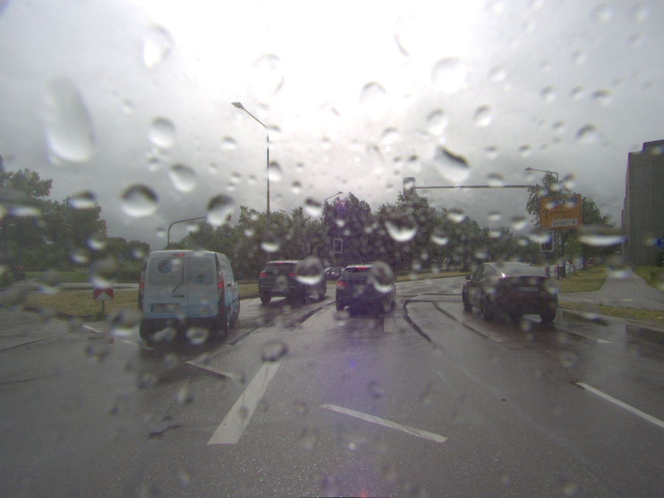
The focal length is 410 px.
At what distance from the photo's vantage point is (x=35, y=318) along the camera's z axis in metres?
11.1

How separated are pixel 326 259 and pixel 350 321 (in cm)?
4970

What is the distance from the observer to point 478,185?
2079cm

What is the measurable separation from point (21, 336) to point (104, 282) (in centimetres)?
363

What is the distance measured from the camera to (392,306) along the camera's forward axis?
1573 cm

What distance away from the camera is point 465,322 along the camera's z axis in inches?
432

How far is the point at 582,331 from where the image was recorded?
30.7ft

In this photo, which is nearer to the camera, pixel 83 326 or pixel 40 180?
pixel 83 326

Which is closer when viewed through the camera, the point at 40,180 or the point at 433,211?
the point at 40,180

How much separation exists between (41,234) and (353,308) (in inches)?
1398

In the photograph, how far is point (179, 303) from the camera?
26.5ft

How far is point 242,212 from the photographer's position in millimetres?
47518

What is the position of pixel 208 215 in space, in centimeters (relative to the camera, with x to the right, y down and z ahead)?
(-1002, -261, 3351)

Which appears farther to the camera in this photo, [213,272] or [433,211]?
[433,211]

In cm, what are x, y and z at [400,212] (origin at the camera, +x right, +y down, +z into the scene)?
(1179, -598, 6994)

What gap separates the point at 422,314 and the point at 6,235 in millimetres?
34563

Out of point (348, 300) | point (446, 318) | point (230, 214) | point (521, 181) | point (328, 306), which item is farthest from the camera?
point (230, 214)

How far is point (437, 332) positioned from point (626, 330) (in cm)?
445

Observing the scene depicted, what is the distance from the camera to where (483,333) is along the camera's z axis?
9.08 metres

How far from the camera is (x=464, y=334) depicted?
9324mm

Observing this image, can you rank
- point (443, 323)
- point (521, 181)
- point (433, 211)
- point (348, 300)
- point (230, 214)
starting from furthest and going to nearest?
point (433, 211), point (230, 214), point (521, 181), point (348, 300), point (443, 323)

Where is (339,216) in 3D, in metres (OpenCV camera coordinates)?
(1.06, -4.29, 56.35)

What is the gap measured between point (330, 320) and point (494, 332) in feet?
14.2
